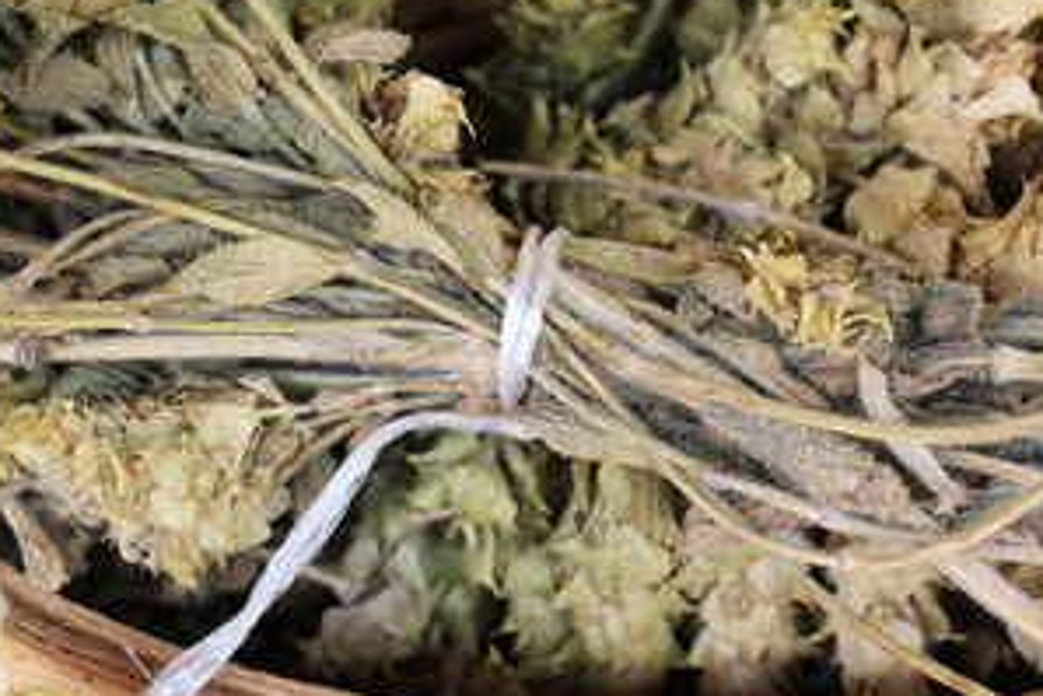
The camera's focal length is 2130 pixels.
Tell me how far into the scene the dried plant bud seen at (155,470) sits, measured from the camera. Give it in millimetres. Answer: 292 mm.
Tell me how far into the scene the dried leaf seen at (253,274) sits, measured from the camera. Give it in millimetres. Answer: 288 mm.
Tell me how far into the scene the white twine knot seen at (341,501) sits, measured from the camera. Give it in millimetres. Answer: 315 mm.
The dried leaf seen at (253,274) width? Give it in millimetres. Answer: 9 mm.
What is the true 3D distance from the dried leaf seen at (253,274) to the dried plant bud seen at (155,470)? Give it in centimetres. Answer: 3.1 cm.
